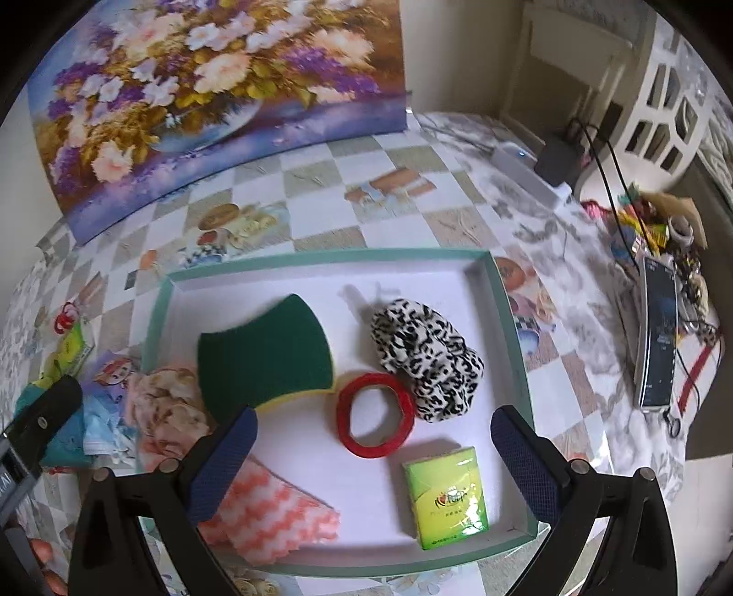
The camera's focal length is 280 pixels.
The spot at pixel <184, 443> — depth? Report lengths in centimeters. 13.1 cm
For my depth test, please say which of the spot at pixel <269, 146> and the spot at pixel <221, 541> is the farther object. The spot at pixel <269, 146>
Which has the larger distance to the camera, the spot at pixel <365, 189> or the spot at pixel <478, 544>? The spot at pixel <365, 189>
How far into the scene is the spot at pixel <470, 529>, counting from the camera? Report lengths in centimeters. 13.7 cm
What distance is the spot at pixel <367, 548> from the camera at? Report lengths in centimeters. 15.0 cm
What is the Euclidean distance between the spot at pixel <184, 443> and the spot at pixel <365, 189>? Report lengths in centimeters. 28.8 cm
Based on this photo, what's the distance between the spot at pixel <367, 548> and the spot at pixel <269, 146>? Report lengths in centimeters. 44.8 cm
